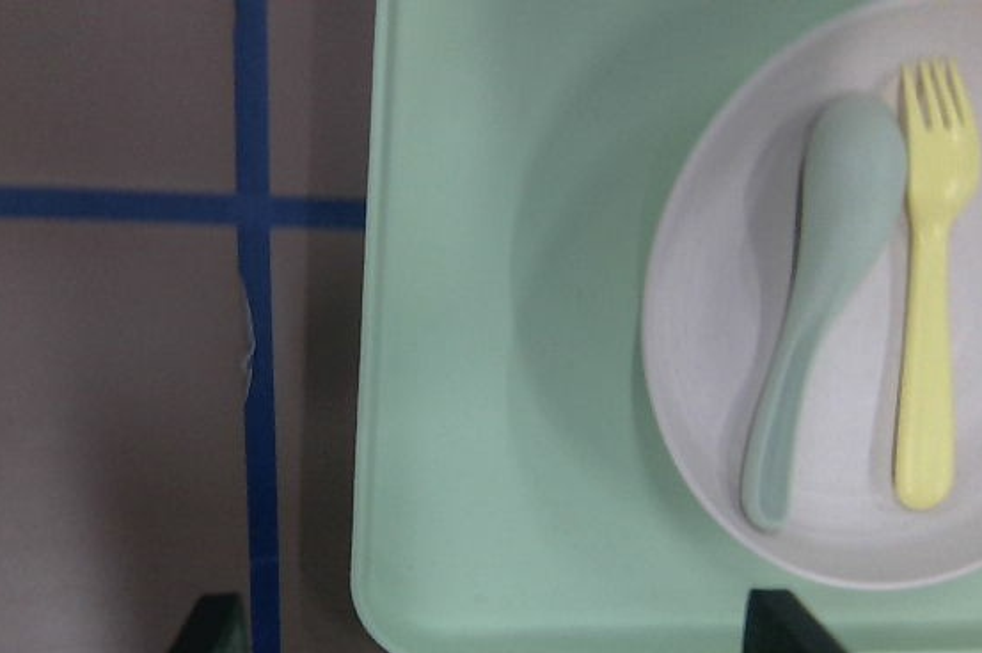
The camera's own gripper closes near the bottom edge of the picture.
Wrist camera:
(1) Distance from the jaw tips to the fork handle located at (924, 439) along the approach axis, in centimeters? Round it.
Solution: 15 cm.
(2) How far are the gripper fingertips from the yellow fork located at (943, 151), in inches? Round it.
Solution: 9 in.
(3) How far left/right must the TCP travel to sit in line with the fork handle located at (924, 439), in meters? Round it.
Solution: Right 0.16 m.
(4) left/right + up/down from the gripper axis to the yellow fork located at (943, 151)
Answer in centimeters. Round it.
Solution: Right 15 cm, up 10 cm.
